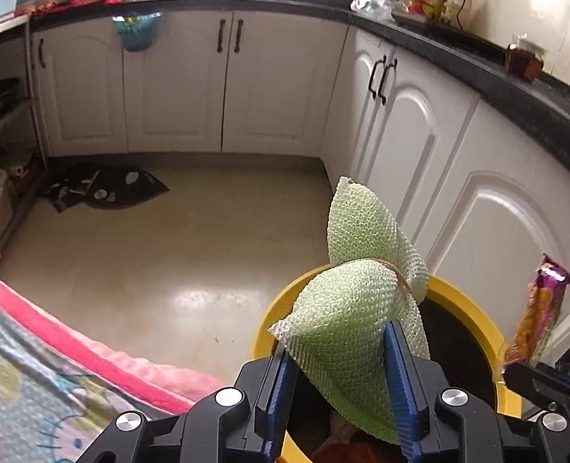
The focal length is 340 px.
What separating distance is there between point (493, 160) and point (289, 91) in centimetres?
97.2

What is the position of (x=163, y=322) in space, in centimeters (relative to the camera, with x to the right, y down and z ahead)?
(-34.0, 24.1, 86.4)

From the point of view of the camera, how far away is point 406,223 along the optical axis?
0.661 meters

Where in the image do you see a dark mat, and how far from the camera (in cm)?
(102, 184), 126.0 cm

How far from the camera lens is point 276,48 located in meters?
1.098

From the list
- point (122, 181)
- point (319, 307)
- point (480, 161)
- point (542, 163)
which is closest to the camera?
point (319, 307)

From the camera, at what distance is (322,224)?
4.073 feet

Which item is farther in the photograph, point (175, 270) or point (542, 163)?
point (175, 270)

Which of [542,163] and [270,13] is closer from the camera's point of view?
[542,163]

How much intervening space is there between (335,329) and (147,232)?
3.726ft

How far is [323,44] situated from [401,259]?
1173 millimetres

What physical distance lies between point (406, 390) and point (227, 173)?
1.415 metres

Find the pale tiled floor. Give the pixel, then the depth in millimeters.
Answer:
(163, 263), 1021 millimeters

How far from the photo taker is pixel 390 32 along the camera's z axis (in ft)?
2.206

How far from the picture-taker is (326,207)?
1.312 meters

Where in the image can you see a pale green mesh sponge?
(359, 334)

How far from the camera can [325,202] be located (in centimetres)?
133.8

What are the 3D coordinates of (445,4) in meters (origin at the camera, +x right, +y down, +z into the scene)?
(0.639, -1.009, 1.091)

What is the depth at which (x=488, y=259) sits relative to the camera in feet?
1.323

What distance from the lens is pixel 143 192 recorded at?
1273 millimetres
